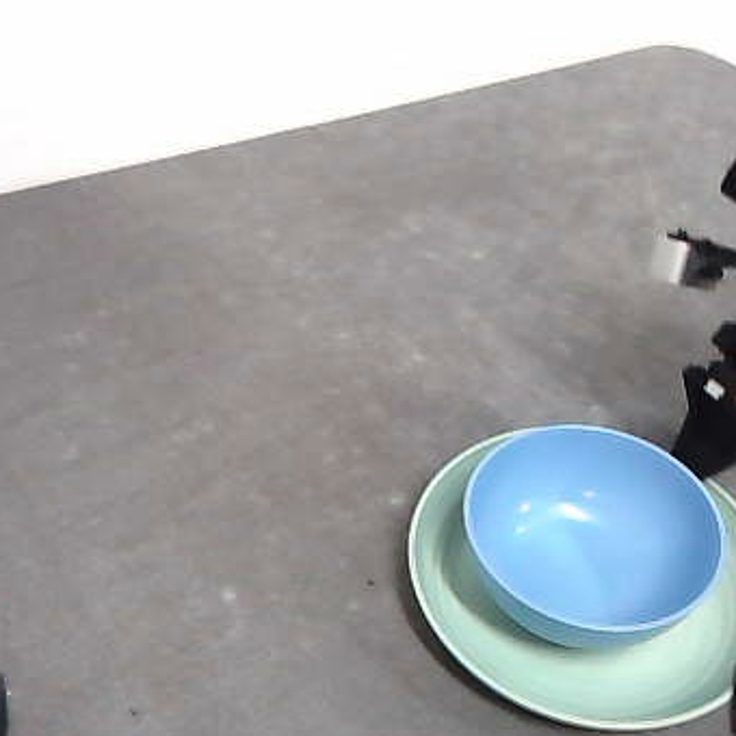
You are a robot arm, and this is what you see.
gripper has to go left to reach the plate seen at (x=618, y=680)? No
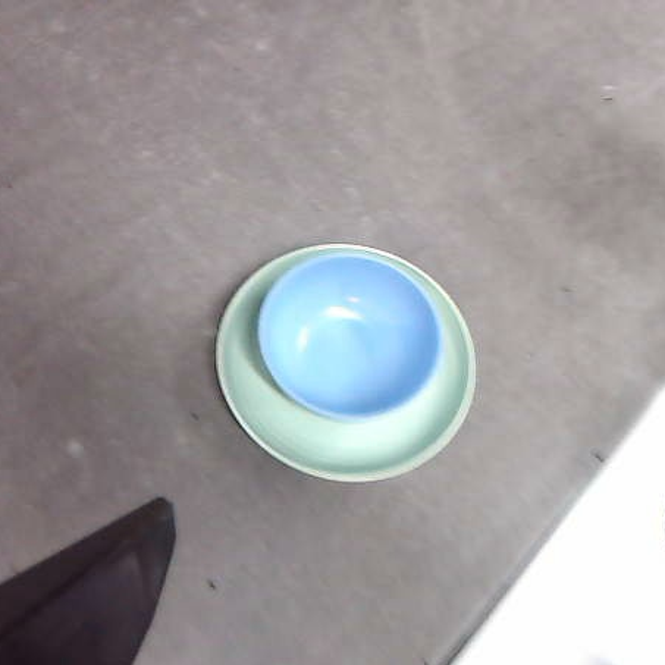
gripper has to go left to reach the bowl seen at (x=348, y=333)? Yes
